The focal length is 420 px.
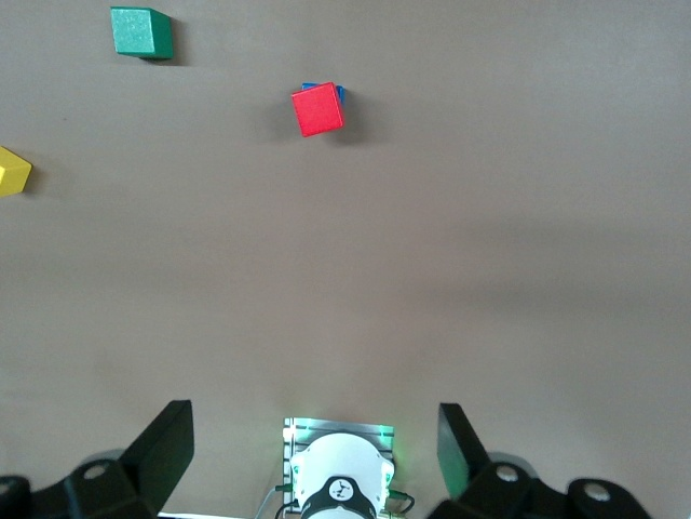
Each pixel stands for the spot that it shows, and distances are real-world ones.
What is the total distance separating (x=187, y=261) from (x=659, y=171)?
693 mm

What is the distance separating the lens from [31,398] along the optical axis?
0.751 meters

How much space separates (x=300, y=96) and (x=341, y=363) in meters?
0.426

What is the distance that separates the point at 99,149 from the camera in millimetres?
591

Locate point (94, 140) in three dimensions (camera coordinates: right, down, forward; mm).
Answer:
(-360, -171, 587)

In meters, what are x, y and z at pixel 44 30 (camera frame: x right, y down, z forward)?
(-0.396, -0.300, 0.541)

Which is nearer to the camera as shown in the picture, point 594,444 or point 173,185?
point 173,185

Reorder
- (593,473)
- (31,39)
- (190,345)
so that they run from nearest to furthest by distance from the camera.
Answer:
1. (31,39)
2. (190,345)
3. (593,473)

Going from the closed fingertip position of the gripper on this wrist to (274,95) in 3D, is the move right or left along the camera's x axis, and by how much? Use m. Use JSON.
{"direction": "left", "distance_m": 0.088}

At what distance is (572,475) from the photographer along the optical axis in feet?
2.499

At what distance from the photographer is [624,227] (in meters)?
0.600

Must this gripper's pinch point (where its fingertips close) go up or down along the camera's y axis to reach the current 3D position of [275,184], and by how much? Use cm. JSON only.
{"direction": "up", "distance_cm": 17.0}

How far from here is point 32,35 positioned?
0.543m

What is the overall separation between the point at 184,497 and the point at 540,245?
0.811 metres

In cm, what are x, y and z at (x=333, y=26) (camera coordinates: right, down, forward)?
(-1.9, -29.7, 52.6)

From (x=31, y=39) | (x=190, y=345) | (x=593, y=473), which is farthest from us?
(x=593, y=473)

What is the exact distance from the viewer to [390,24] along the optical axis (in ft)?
1.714

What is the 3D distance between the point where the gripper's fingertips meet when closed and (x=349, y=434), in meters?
0.618

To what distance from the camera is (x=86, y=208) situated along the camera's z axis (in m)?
0.622

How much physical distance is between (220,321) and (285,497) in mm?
388

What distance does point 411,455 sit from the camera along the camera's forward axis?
2.495 feet

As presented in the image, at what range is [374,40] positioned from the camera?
53.0 centimetres

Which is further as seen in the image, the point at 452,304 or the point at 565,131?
the point at 452,304

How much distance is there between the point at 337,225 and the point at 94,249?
0.381 meters

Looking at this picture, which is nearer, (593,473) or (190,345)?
(190,345)

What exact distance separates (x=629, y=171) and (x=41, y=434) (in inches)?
42.76

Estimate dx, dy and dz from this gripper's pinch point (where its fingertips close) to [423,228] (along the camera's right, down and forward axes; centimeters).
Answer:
(12.1, -10.7, 44.9)
